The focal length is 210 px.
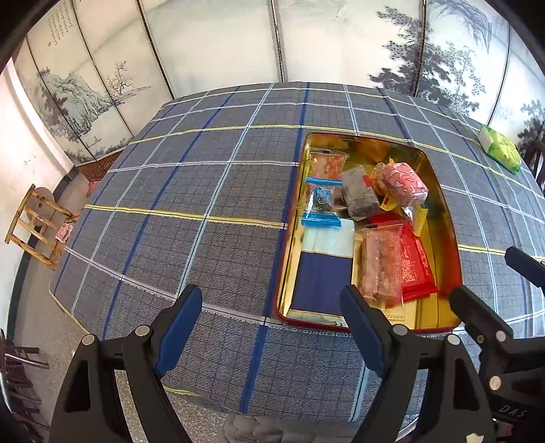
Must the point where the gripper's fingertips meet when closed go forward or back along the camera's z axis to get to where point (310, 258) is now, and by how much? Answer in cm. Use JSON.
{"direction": "forward", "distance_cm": 7.1}

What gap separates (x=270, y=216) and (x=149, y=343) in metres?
0.21

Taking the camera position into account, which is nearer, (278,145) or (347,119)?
(278,145)

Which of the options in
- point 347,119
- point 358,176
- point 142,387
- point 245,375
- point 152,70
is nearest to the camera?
point 142,387

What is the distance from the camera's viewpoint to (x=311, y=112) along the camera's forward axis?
15.07 inches

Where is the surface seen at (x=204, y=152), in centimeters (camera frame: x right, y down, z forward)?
(-12.1, -14.3, 34.8)

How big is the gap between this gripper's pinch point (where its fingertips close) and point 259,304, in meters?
0.08

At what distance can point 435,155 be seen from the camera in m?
0.29

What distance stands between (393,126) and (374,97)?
0.508 ft

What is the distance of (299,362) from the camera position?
6.58 inches

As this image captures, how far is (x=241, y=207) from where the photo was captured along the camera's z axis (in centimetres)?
26.8

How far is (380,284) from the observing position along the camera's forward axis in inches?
6.72

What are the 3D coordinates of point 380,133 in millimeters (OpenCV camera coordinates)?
(207, -187, 328)

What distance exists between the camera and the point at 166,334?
6.8 centimetres

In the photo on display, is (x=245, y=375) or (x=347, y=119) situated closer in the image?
(x=245, y=375)

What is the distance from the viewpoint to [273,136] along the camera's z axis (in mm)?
345

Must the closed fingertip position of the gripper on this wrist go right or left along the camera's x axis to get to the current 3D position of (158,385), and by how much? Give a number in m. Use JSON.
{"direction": "left", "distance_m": 0.036}

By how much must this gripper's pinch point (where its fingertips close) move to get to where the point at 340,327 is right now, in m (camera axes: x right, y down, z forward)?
(0.051, 0.035, 0.006)

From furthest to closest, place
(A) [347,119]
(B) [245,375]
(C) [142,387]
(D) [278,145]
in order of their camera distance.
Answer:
(A) [347,119], (D) [278,145], (B) [245,375], (C) [142,387]

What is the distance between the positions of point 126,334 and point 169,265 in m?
0.11

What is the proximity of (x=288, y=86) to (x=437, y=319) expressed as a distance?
24.04 inches

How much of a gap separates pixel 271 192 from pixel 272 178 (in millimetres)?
27

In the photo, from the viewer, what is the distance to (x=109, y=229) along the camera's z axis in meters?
0.29

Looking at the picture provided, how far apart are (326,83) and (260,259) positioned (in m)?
0.55

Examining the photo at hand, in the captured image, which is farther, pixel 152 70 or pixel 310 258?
pixel 152 70

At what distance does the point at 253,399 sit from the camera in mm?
150

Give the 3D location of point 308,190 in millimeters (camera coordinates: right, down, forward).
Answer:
(41, -45, 227)
